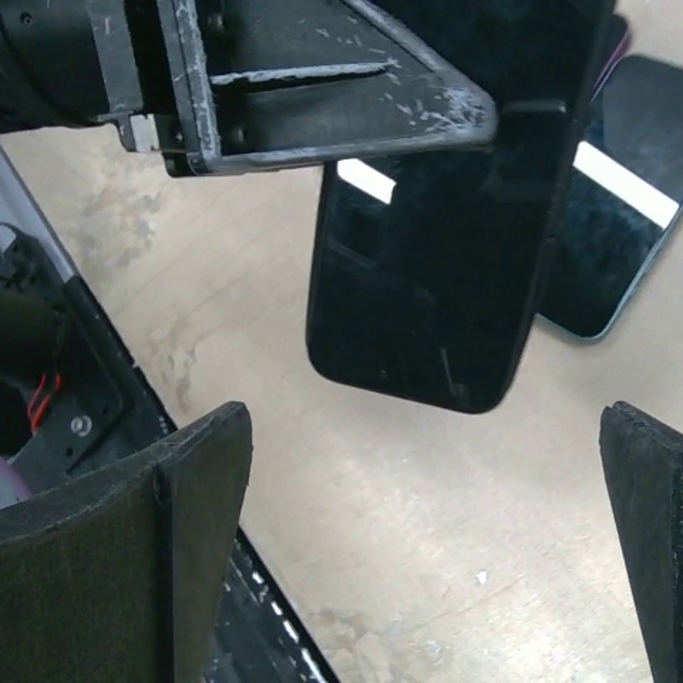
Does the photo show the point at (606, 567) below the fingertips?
yes
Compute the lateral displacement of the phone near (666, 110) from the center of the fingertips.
11.9 cm right
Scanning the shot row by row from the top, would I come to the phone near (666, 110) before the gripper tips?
yes
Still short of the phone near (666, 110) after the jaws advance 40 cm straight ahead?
no
